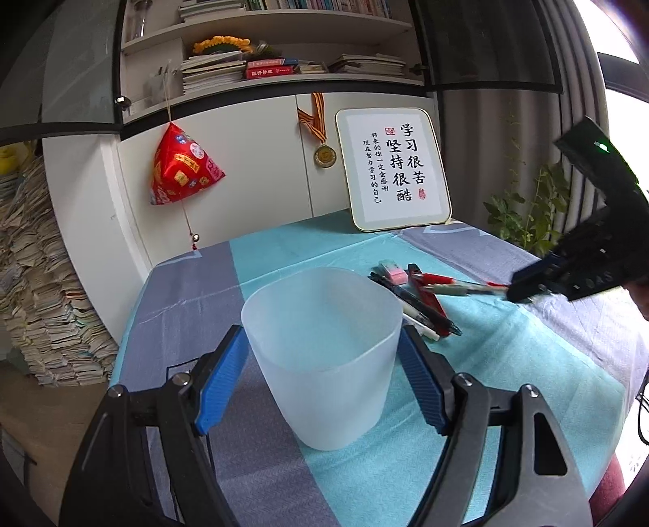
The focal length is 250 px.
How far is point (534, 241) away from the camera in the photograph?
0.496 metres

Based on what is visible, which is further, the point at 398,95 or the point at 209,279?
the point at 398,95

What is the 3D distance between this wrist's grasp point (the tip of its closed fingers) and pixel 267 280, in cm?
20.7

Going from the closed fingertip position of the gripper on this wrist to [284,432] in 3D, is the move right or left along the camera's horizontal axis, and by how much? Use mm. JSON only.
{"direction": "left", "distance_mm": 28}

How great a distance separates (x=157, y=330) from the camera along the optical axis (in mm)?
243

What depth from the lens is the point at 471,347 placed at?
18.1 centimetres

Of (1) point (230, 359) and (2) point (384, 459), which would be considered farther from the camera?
(2) point (384, 459)

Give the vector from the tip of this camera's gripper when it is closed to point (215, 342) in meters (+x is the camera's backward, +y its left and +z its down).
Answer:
(-0.095, 0.112, 0.043)

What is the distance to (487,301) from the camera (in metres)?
0.229

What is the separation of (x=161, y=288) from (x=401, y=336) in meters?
0.371

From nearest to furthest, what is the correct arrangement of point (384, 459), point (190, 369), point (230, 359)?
point (230, 359) < point (384, 459) < point (190, 369)

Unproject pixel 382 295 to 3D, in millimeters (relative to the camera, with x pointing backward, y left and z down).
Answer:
(-116, -27, 15)

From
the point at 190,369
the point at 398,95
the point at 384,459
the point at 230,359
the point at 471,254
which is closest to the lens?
the point at 230,359

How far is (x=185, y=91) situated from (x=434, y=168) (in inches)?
26.68

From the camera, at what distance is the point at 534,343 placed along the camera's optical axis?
0.536 ft

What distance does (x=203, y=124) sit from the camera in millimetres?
508

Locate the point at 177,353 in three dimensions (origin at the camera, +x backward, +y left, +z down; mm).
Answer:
(-210, 152, 91)

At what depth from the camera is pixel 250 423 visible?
147mm

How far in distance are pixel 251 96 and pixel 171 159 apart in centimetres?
29.7

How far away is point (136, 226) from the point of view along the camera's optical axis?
54.2 cm

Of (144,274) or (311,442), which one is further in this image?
(144,274)

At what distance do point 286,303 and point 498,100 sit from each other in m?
0.889

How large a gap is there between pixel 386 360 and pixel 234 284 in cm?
26.8

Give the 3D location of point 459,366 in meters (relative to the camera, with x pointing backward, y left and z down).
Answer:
(-0.167, -0.107, 0.082)

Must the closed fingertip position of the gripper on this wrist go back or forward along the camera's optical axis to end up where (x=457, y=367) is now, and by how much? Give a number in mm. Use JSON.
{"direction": "forward", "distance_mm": 36}

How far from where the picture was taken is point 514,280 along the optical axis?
0.567ft

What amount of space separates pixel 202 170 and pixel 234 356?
54.0 centimetres
